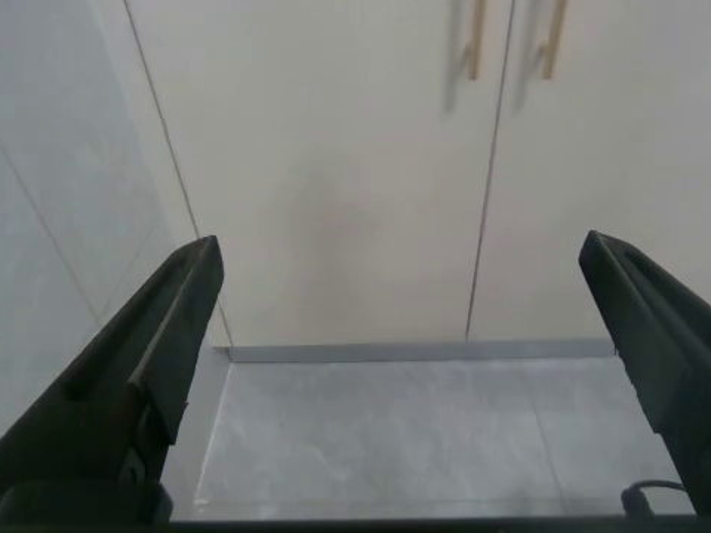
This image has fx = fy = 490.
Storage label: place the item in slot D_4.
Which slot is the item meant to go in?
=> D_4
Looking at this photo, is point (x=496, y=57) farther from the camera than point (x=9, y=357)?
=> Yes.
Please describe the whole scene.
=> Two pale cabinet doors with gold-toned bar handles stand above a grey tiled floor, with a grey tiled surface on the left. Two dark gripper fingers reach in from the left and right sides. A small dark object with a thin cable-like loop is at the bottom right.
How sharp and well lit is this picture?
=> The picture is somewhat soft and dim, with muted, low-contrast tones.
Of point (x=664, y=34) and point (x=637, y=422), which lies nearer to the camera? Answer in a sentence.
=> In the comparison between point (x=664, y=34) and point (x=637, y=422), the closer to the camera is point (x=664, y=34).
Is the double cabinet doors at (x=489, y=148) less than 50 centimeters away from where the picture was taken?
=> No.
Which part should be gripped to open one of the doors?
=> Its vertical bar handle
